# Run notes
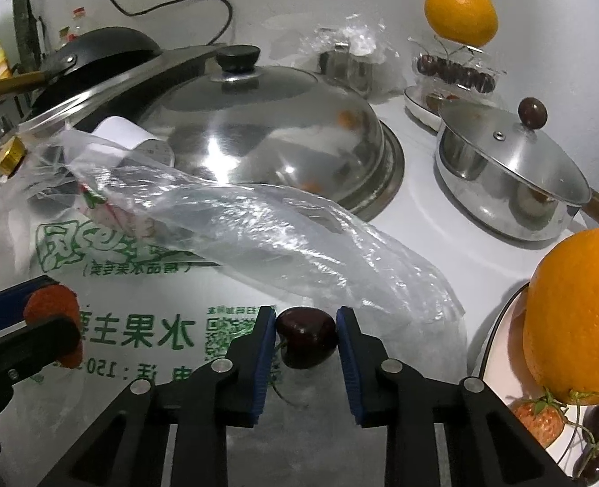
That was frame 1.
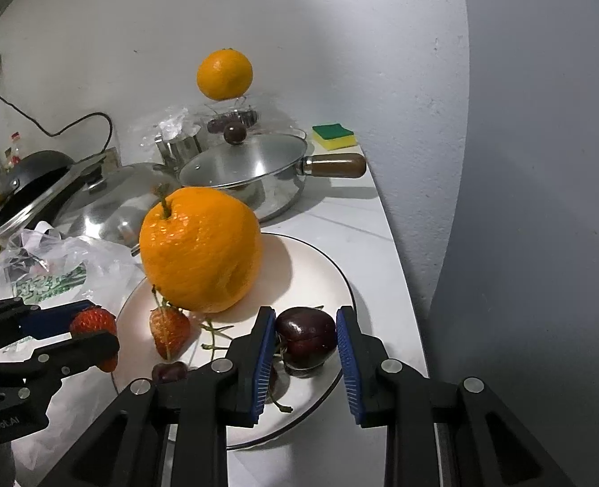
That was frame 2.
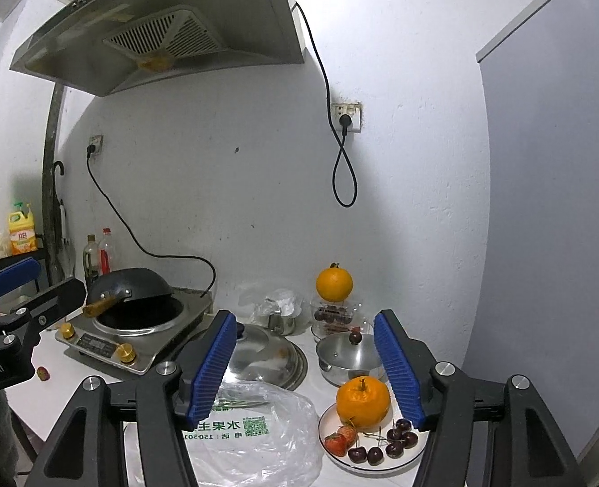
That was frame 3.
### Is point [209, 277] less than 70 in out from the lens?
Yep.

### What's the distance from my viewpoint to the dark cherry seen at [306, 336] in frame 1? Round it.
About 4 in from the camera.

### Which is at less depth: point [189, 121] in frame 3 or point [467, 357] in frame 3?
Closer: point [467, 357] in frame 3

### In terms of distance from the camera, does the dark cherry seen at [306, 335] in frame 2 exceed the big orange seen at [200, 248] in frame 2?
Nope.

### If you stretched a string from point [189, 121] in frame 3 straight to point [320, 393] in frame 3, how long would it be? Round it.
35 in

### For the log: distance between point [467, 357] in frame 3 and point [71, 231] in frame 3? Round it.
My estimate is 62 in.

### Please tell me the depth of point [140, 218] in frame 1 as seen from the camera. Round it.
Around 6 in.

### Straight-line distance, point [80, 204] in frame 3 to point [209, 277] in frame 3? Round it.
Approximately 28 in.

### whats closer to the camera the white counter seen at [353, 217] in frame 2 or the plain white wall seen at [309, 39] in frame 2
I'd say the white counter.

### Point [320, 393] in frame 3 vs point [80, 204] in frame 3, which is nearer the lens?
The closer one is point [320, 393] in frame 3.

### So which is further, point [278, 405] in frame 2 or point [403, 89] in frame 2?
Point [403, 89] in frame 2, I'd say.

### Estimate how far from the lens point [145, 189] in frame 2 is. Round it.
14 in or so.

